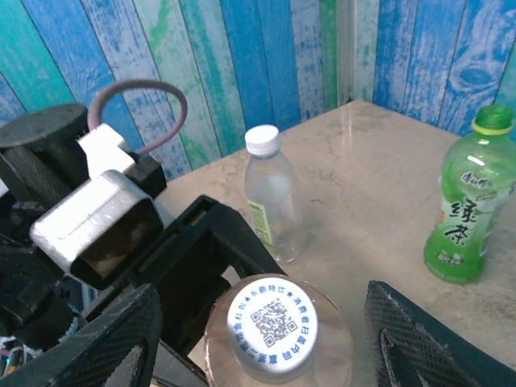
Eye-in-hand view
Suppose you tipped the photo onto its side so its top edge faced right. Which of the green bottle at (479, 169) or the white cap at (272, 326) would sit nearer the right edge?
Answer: the green bottle
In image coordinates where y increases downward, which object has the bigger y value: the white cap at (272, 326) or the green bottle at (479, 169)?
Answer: the white cap
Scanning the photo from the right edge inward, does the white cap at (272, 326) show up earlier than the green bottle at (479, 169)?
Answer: no
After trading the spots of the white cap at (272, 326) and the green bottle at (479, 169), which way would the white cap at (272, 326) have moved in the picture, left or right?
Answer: right
